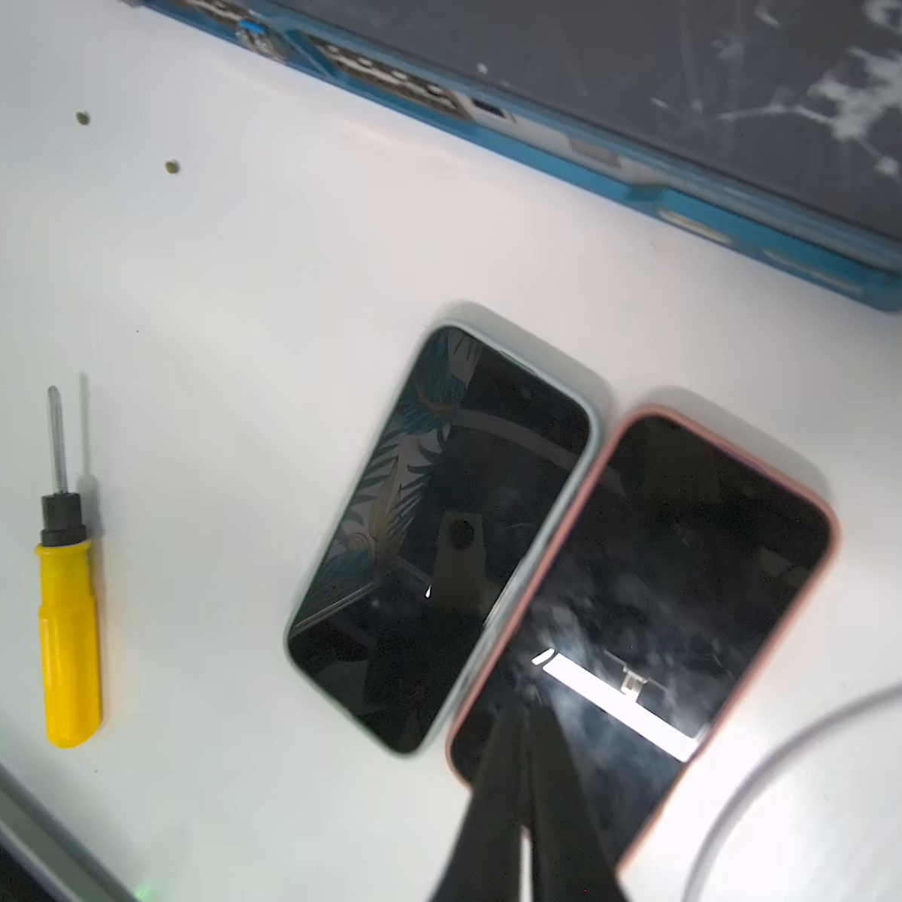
Where does the screwdriver sit laterally compared with the fingertips?

21.3 centimetres left

Verify: TCP axis passes within 3 centimetres of the pink phone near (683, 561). Answer yes or no.

no

remaining fingertip advance to the screwdriver?

about 11.5 centimetres

